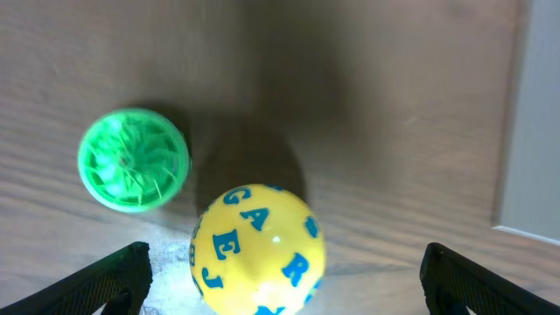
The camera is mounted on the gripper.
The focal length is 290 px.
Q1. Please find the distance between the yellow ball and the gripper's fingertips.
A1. 1.9cm

